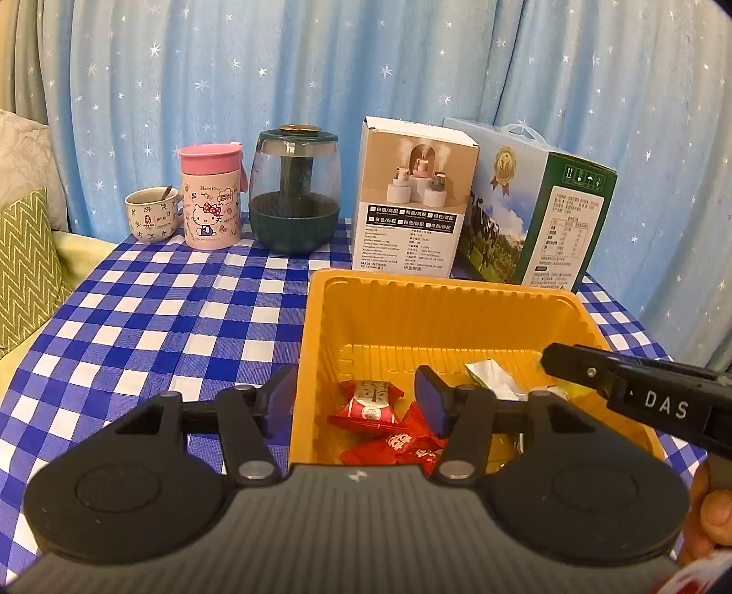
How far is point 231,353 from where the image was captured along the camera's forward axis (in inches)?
11.53

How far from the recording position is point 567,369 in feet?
0.520

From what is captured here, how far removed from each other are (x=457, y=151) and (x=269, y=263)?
271mm

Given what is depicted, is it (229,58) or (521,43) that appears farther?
(229,58)

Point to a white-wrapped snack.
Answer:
(491,379)

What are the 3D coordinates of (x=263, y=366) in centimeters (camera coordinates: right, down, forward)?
(-8.2, 6.7, 28.7)

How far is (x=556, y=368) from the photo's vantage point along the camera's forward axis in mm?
167

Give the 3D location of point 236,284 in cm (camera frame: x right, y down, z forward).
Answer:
(-14.1, -0.6, 38.3)

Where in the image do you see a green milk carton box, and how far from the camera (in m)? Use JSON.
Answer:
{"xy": [540, 206], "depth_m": 0.317}

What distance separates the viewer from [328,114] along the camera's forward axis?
2.049ft

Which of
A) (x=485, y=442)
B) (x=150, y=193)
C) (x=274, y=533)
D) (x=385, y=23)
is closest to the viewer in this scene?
(x=274, y=533)

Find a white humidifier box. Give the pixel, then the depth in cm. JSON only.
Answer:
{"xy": [417, 196], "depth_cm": 39.0}

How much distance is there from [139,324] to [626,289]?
1.029 metres

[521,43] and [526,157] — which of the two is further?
[521,43]

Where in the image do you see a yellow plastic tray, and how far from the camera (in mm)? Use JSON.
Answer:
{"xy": [434, 310], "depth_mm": 304}

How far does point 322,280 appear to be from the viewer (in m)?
0.281

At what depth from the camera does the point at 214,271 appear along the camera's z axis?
40.0cm

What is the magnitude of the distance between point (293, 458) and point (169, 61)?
852 mm

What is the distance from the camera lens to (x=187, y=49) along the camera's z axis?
0.560 m

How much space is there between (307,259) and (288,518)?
416 millimetres

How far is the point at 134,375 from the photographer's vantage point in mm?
249

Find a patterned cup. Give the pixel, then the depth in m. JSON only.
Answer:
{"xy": [151, 219], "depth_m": 0.419}

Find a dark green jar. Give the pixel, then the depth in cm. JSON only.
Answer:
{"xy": [294, 187], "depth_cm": 43.2}
